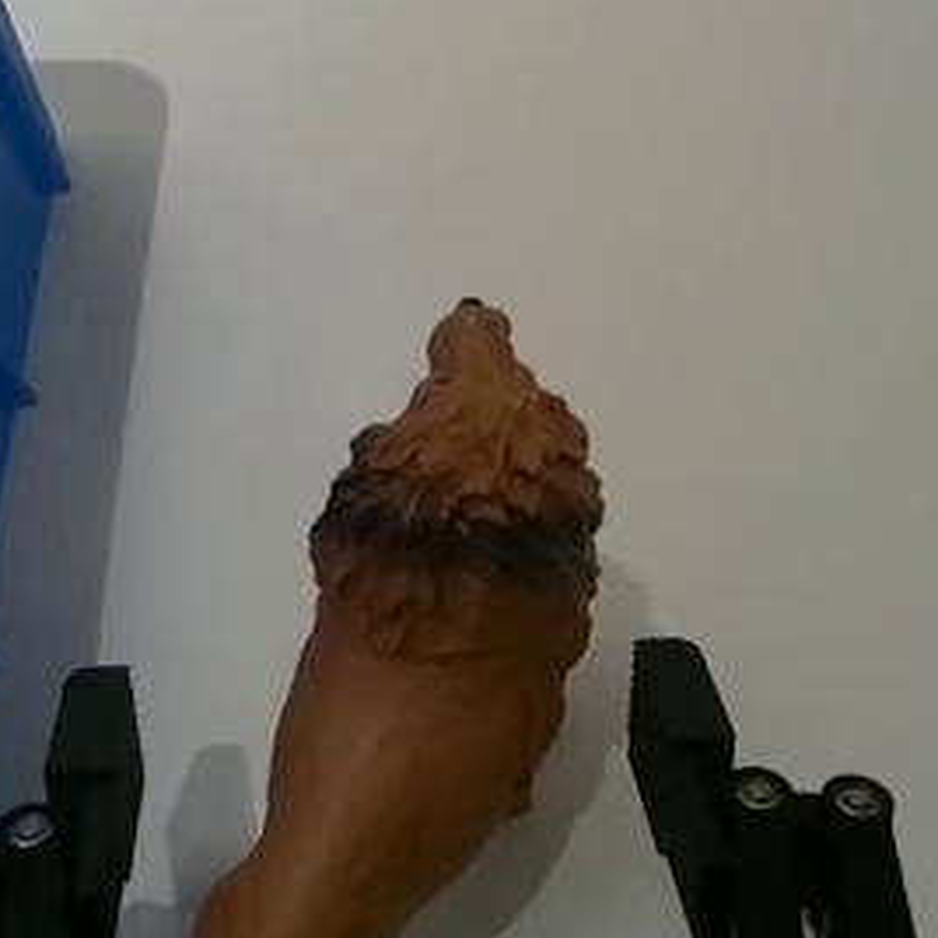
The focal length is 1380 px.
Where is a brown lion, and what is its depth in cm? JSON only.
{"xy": [421, 687], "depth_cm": 15.0}
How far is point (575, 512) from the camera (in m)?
0.15
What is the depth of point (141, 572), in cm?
22.0
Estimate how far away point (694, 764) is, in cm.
15.1
